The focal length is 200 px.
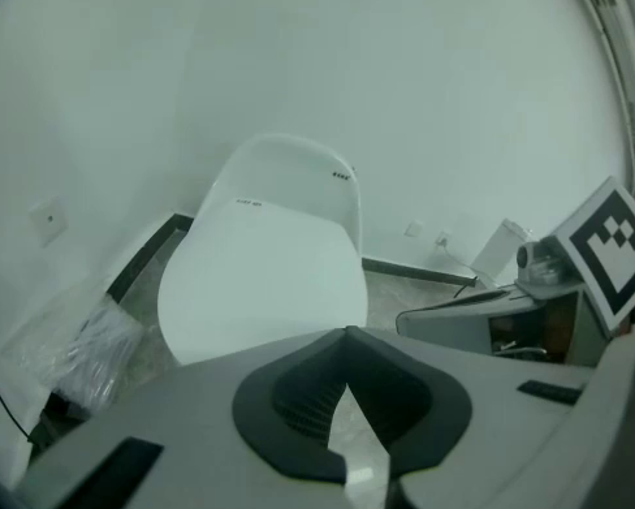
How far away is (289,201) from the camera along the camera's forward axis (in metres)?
0.496

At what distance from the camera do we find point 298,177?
482 mm

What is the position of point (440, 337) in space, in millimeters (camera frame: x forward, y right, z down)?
(130, 94, 67)

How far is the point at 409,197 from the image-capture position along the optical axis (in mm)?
830

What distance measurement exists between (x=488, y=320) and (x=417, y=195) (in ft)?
2.856

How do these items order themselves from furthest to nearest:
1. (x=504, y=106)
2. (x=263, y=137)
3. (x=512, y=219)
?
(x=512, y=219), (x=504, y=106), (x=263, y=137)

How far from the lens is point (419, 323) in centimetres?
14.8

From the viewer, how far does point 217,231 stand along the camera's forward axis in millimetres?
360

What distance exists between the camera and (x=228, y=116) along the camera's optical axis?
61.1cm

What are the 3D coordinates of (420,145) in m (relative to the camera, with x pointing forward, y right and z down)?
(0.679, 0.430, -0.461)

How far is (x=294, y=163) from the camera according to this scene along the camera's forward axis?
1.538ft

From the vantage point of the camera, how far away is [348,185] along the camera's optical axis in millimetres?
498

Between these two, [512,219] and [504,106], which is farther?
[512,219]

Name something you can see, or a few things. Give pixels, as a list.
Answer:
- lid [263,275]

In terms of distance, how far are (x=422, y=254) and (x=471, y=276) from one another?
1.965ft

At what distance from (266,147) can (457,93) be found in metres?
0.808

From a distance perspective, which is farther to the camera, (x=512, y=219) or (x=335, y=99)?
(x=512, y=219)

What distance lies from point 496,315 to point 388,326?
817mm
